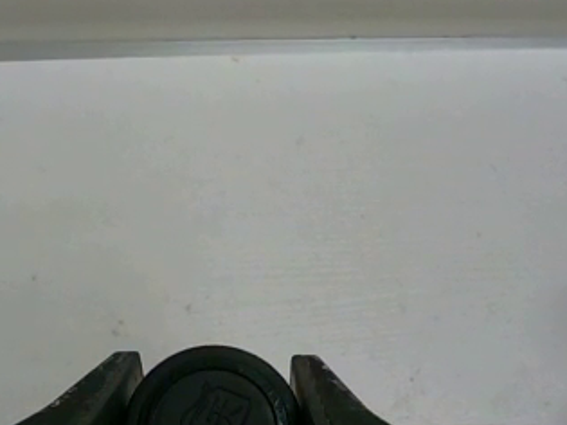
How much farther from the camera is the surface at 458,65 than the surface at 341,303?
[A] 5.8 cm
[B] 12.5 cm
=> B
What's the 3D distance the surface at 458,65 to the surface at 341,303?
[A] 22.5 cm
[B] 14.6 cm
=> A
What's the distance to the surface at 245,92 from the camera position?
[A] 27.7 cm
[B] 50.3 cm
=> B
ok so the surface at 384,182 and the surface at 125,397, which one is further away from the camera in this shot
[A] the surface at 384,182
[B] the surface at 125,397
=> A
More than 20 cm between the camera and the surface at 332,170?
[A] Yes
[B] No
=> A
